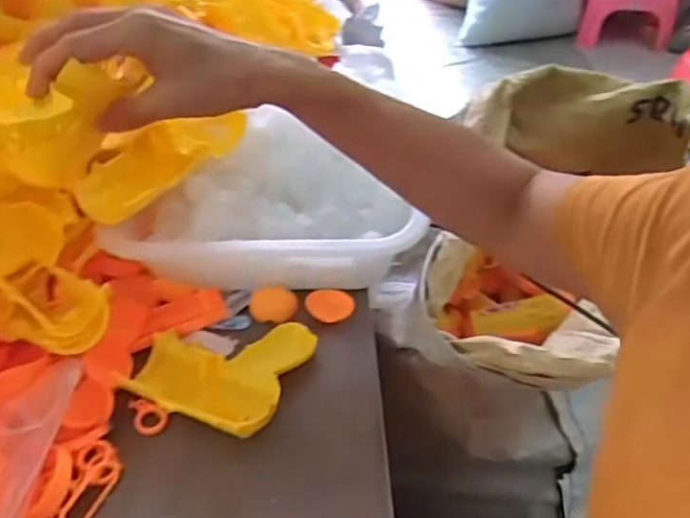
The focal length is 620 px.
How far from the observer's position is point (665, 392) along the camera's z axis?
282 mm

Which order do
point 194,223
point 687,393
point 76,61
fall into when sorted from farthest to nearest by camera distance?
point 194,223
point 76,61
point 687,393

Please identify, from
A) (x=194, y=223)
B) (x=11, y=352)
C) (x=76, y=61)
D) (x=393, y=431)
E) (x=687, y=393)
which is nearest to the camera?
(x=687, y=393)

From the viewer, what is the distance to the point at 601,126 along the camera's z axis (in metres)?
0.857

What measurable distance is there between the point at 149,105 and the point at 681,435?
32.7cm

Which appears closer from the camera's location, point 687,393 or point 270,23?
point 687,393

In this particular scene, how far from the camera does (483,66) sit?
8.936 ft

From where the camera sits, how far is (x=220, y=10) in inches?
27.46

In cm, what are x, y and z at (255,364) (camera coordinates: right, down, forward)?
(-7.4, 8.7, 51.9)

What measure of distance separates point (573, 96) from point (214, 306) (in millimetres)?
579

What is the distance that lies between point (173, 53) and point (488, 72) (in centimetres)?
259.0

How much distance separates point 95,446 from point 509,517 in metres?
0.531

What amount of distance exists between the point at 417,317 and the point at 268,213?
0.172 metres

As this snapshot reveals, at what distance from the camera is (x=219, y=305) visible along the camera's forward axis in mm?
575

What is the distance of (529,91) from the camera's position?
0.817m

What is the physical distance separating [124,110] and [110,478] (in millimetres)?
272

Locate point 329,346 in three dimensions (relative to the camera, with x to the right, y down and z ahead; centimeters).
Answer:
(-1.4, 8.2, 58.0)

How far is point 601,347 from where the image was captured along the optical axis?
0.615 metres

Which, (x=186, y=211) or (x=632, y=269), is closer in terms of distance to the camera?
(x=632, y=269)

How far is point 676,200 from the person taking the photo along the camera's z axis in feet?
0.997

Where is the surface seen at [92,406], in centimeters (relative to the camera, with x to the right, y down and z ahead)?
(-20.2, 11.8, 50.1)

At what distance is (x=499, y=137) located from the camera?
81.3 centimetres
